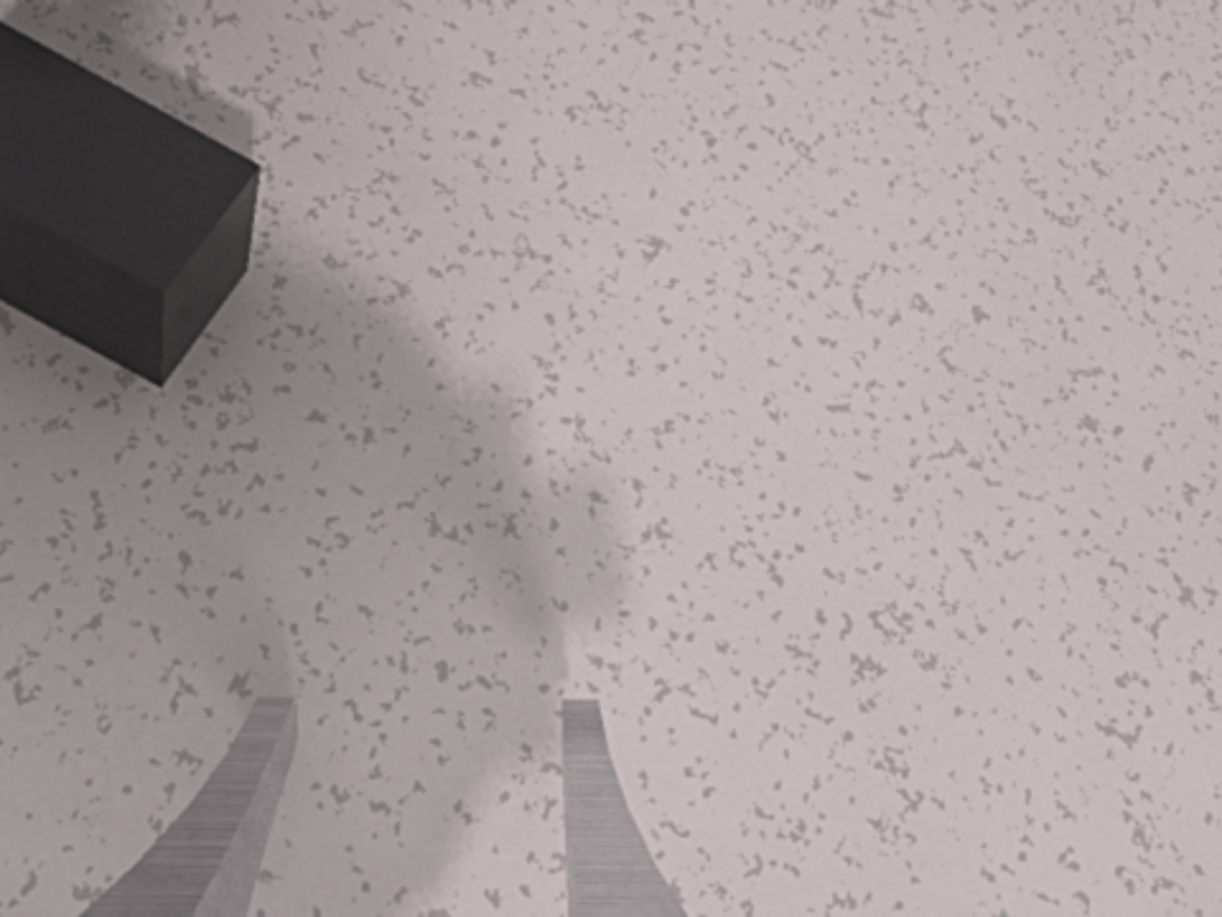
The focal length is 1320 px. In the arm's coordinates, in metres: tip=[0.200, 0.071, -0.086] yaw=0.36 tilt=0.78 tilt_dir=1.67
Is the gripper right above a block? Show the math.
Block: pixel (72, 199)
Going straight down, the gripper lands at: (419, 729)
Gap right in the picture ≈ -0.045 m
Gap up in the picture ≈ 0.049 m
Picture right, in the arm's axes = (cos(yaw), sin(yaw)) = (cos(0.36), sin(0.36)) = (0.936, 0.352)
Picture up, in the arm's axes = (-sin(yaw), cos(yaw)) = (-0.352, 0.936)
Move = gap right · picture right + gap up · picture up = -0.045 · (0.936, 0.352) + 0.049 · (-0.352, 0.936) = (-0.059, 0.030) m
Target = tip + move = (0.200, 0.071) + (-0.059, 0.030) = (0.141, 0.101) m
Distance to move = √((-0.059)² + 0.030²) = 0.066 m
Lined up (within 0.02 m)? 0.066 ≥ 0.02, so no
